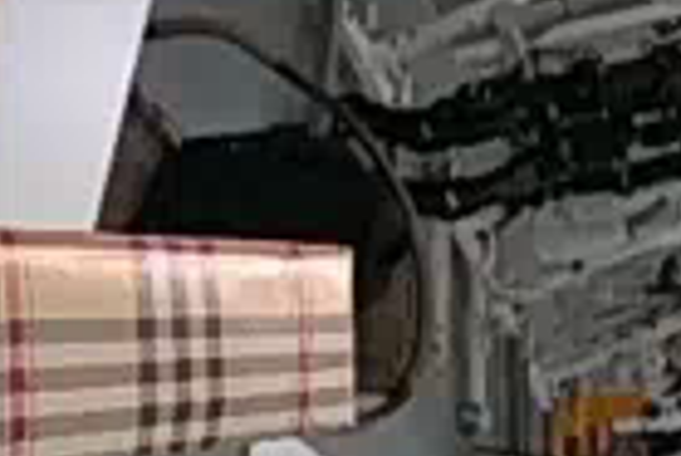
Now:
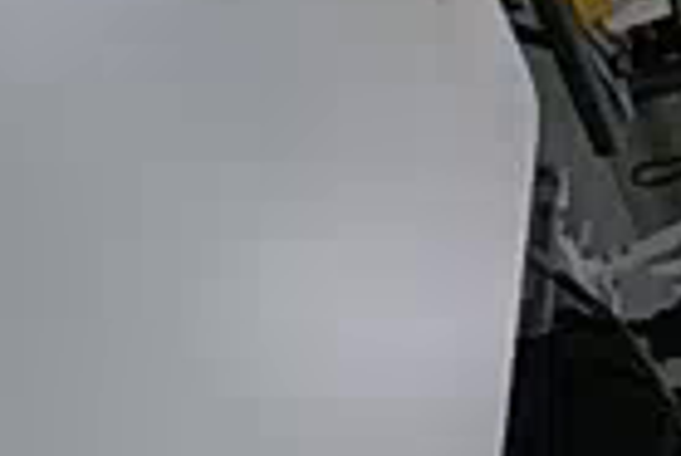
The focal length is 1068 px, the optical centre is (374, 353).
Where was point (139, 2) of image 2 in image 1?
out of view
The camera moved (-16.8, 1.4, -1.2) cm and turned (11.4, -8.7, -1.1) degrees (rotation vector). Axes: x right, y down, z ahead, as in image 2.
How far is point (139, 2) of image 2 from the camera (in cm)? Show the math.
Match in image 1: out of view, so can't triangulate
Depth ~ 43.8 cm
